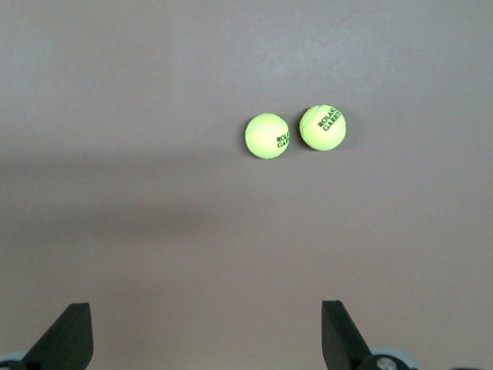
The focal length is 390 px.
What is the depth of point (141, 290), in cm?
68.3
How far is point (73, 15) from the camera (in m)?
0.602
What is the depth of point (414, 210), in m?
0.650
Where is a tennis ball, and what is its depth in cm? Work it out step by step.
Pixel: (267, 134)
Edge pixels: (244, 135), (289, 135)
Apparent size = 289 - 244 = 45 px
Real size: about 6.6 cm
Distance = focal length * real size / apparent size = 390 * 6.6 / 45 = 57.2 cm
